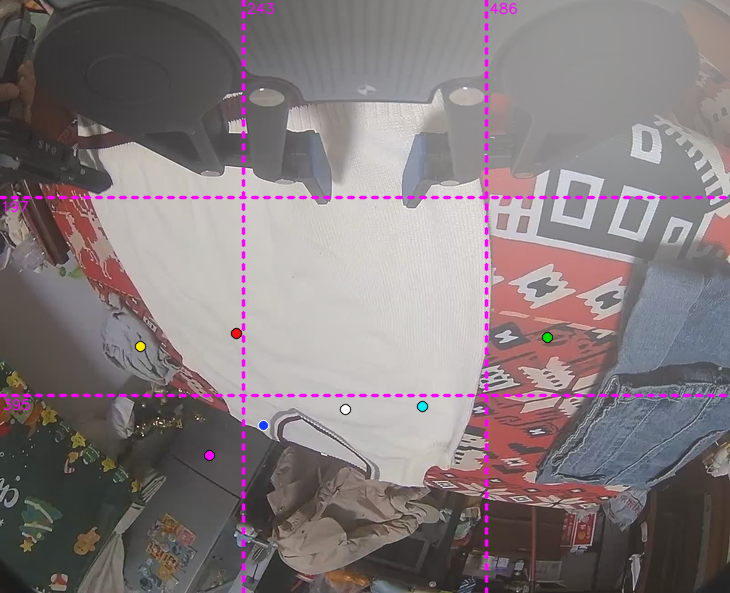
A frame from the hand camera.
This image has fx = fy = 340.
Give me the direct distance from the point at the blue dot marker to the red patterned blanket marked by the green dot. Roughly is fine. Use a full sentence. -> The real-world distance between the point at the blue dot marker and the red patterned blanket marked by the green dot is approximately 51 cm.
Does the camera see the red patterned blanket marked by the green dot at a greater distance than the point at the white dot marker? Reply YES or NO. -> NO
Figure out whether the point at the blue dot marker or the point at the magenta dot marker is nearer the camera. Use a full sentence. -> Of the point at the magenta dot marker and the point at the blue dot marker, nearest the camera position is the point at the blue dot marker.
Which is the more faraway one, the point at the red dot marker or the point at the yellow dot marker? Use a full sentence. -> Of the two, the point at the red dot marker and the point at the yellow dot marker, the farther is the point at the yellow dot marker.
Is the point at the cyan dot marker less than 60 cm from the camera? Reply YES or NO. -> YES
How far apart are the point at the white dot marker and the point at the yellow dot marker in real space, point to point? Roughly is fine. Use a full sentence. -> As the crow flies, the point at the white dot marker to the point at the yellow dot marker is 40 cm.
